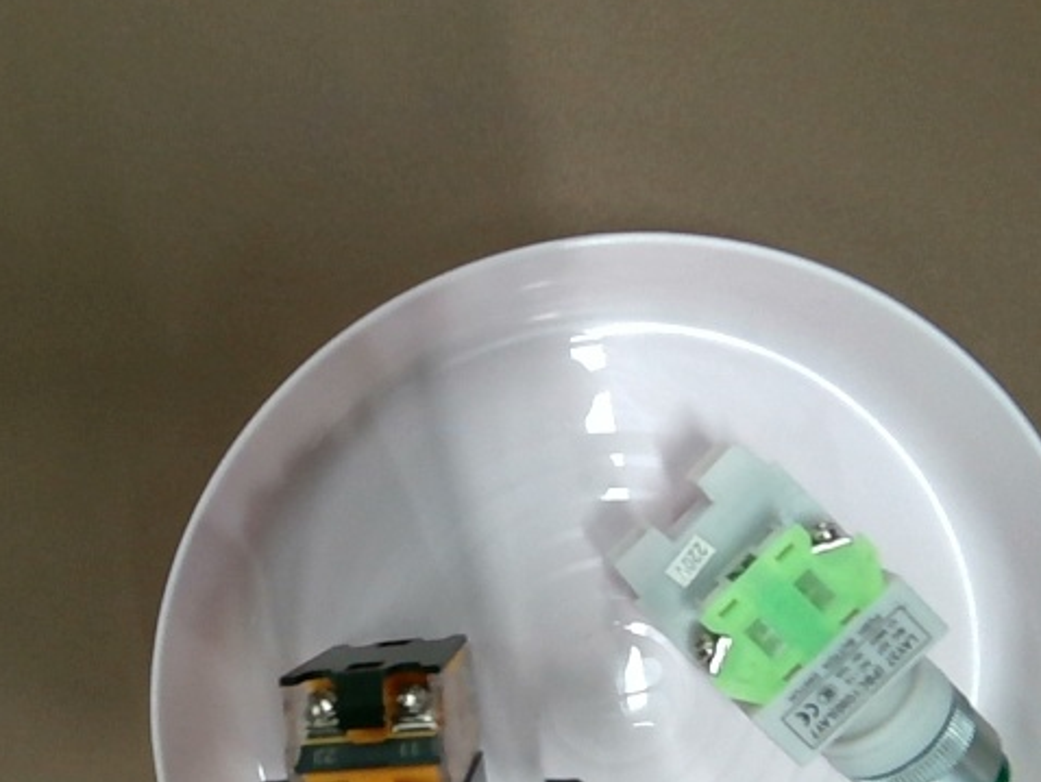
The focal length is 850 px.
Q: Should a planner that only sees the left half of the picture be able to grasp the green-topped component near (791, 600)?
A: No.
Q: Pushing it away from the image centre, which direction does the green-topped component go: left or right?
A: Right.
